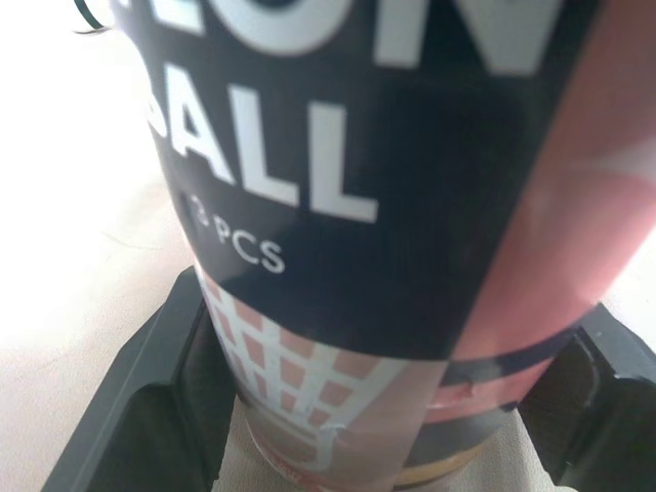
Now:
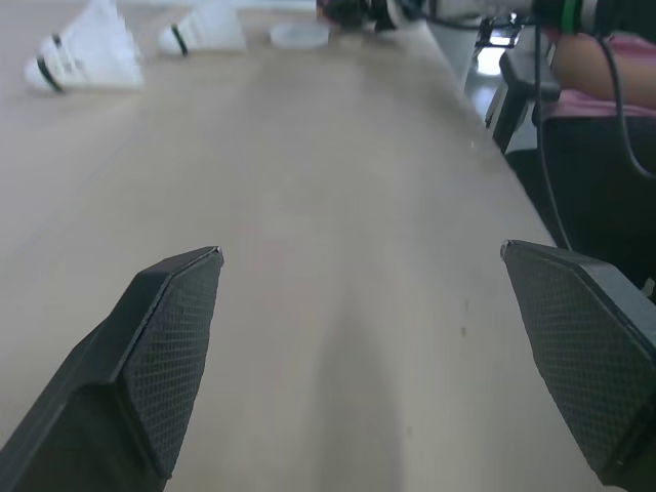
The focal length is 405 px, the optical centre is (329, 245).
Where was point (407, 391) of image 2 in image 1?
out of view
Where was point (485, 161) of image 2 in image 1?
out of view
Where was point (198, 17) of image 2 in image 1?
out of view
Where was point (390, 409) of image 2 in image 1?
out of view
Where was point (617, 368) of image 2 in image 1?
on the gripper
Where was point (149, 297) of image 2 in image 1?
on the gripper
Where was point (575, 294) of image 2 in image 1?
on the gripper
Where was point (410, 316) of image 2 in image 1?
out of view
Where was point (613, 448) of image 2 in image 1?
on the gripper
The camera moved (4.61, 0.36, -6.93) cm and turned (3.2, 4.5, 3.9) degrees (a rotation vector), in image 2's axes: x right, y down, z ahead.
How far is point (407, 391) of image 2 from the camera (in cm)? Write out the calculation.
Match in image 1: out of view, so can't triangulate
Depth ≈ 13.5 cm
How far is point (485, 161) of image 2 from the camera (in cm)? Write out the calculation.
Match in image 1: out of view, so can't triangulate
Depth ≈ 26.4 cm
